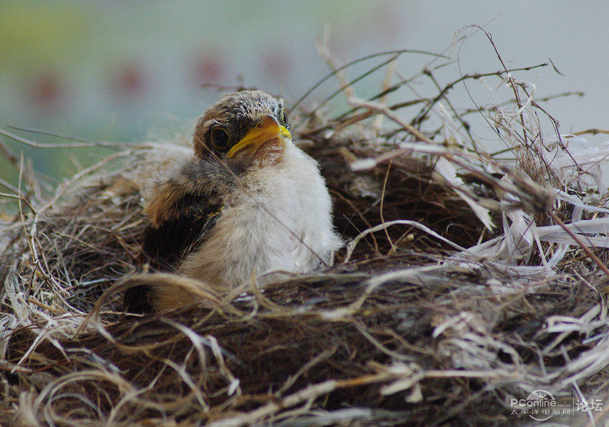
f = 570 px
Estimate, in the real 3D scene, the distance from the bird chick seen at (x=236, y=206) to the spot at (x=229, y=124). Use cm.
About 3.0 cm, straight-line.
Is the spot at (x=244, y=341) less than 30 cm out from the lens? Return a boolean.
true
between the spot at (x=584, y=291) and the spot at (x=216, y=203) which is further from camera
I think the spot at (x=216, y=203).
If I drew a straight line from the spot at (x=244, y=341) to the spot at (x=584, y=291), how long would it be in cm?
That's roughly 8.2 cm.
